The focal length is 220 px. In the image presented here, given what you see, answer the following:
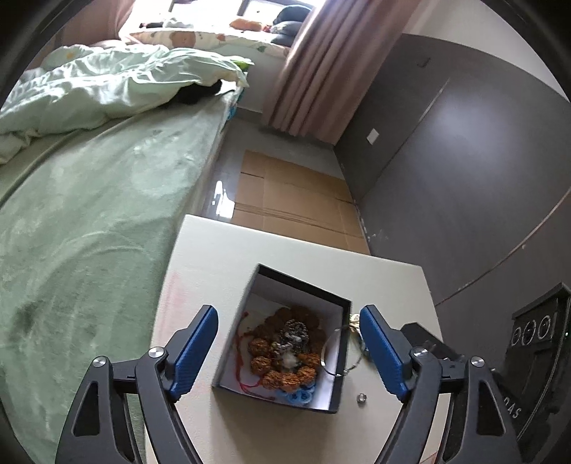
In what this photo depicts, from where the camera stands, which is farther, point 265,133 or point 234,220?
point 265,133

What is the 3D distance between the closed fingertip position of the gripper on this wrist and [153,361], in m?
0.084

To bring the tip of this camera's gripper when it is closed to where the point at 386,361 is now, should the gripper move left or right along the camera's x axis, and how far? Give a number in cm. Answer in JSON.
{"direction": "right", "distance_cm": 4.1}

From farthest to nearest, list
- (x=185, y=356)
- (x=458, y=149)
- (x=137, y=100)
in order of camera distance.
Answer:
(x=458, y=149), (x=137, y=100), (x=185, y=356)

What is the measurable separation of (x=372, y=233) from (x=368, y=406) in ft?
3.099

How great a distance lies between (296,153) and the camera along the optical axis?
1.354 metres

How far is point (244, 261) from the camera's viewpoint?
257 mm

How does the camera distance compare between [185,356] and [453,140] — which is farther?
[453,140]

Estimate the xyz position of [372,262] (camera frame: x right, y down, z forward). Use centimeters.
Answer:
(14.0, 2.3, 34.2)

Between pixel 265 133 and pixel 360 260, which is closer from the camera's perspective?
pixel 360 260

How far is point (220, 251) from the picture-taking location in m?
0.251

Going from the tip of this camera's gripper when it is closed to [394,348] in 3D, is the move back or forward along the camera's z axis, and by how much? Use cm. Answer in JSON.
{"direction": "back", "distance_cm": 5.7}

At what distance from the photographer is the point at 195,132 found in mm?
393

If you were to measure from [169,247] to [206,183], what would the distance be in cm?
44.8

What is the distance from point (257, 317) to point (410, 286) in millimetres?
275

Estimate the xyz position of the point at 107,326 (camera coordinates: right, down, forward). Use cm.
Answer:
(-17.5, 7.6, 15.1)

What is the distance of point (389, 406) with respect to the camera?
0.674ft

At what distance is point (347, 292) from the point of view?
0.288m

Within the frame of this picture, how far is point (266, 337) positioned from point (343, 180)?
1347 mm

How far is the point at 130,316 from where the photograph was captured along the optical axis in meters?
0.171

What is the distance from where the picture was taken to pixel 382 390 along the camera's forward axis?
21.7 cm

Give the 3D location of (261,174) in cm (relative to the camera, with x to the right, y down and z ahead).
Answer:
(-13.1, -37.9, 108.8)

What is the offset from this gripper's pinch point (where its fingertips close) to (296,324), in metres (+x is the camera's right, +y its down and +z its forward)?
(0.010, 0.044, 0.087)

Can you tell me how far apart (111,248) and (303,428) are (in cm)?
28.4

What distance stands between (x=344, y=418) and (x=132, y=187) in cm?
40.4

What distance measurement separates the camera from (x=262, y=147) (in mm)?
1255

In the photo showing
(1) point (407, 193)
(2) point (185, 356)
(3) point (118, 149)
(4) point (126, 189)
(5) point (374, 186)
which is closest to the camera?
(2) point (185, 356)
